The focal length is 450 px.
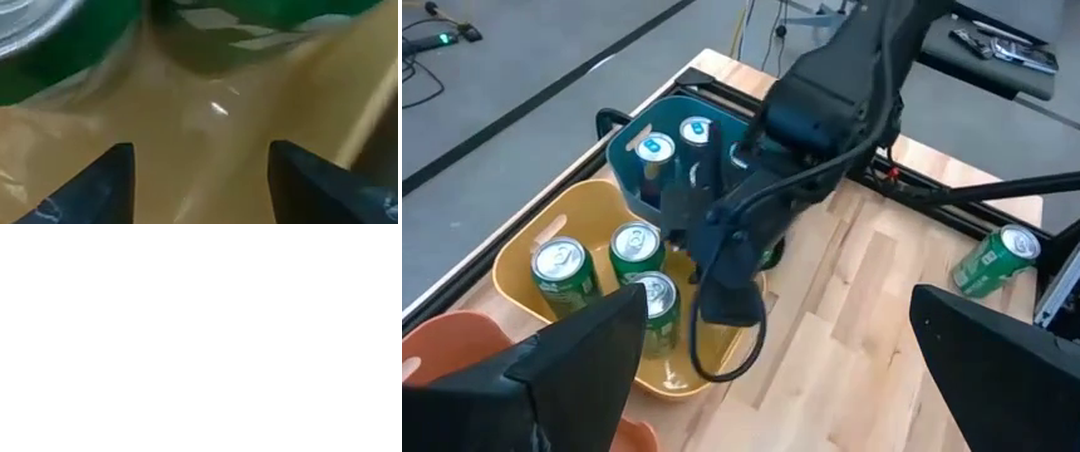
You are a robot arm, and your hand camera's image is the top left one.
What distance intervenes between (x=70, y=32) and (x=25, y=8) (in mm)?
10

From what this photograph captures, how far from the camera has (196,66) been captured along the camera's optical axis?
0.596ft

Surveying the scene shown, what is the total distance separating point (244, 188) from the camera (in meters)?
0.193

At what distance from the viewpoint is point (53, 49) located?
81 millimetres

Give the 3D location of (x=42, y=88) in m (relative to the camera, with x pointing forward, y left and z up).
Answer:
(0.090, 0.032, 0.005)

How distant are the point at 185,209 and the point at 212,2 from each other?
0.116 m

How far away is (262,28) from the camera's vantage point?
0.344 feet

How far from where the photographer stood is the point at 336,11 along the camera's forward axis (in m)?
0.091

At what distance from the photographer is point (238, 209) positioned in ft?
0.625

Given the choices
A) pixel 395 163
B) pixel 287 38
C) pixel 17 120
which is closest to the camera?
pixel 287 38

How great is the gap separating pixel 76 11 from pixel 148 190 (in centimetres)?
12.7

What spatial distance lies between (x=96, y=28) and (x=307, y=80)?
12.0 cm

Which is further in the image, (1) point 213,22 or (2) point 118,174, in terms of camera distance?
(1) point 213,22

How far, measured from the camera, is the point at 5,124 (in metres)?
0.189

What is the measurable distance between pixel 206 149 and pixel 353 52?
0.236 feet

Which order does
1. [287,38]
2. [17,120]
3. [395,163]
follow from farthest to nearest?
[17,120]
[395,163]
[287,38]

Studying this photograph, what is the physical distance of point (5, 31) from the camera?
7.2 cm

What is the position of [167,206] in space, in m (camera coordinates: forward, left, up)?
(0.195, 0.014, -0.040)

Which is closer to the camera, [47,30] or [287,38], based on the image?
[47,30]

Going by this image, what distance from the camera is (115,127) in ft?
0.637

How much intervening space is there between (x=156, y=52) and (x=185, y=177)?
0.056m

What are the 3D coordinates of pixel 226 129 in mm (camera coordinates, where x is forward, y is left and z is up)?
(200, -11, -8)
